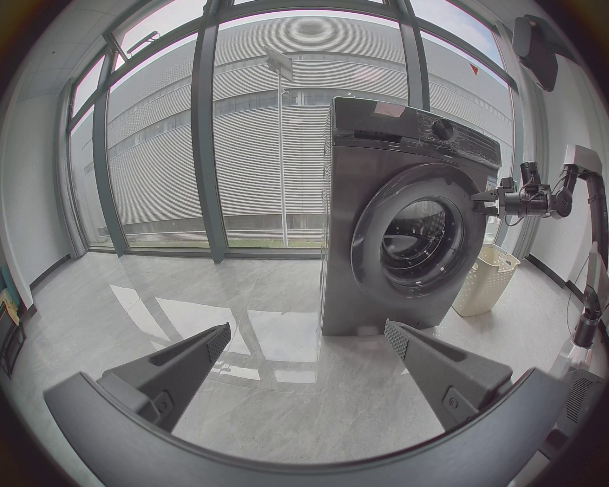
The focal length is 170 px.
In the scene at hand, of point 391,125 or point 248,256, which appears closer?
point 391,125

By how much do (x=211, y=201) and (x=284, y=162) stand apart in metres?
0.589

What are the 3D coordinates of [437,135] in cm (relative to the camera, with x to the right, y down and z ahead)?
(33.8, -27.3, 29.6)

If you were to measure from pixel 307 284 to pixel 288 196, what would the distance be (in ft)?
2.049

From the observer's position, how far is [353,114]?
12.03 inches

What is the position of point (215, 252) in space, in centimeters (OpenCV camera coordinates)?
(-69.1, 7.1, 119.1)

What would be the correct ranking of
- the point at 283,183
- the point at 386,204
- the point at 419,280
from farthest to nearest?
the point at 283,183 > the point at 419,280 > the point at 386,204

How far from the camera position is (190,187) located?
1.122m

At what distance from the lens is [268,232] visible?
1.278m

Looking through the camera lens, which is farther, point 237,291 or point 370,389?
point 237,291

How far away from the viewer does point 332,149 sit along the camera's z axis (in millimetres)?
354

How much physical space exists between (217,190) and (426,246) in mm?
1317

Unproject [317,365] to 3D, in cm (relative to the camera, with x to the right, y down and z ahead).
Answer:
(5.3, 46.8, 54.0)

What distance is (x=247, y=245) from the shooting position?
4.376ft

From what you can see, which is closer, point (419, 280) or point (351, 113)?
point (351, 113)

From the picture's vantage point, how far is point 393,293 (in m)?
0.528

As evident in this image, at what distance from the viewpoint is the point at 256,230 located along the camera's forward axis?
127.6 centimetres

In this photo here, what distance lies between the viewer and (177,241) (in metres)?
1.353

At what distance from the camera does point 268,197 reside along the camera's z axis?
115.9cm

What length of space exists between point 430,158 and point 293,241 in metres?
1.078

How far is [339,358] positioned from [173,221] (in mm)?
1641

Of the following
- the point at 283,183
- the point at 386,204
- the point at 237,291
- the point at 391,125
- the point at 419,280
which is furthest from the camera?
the point at 283,183

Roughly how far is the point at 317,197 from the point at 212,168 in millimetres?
787
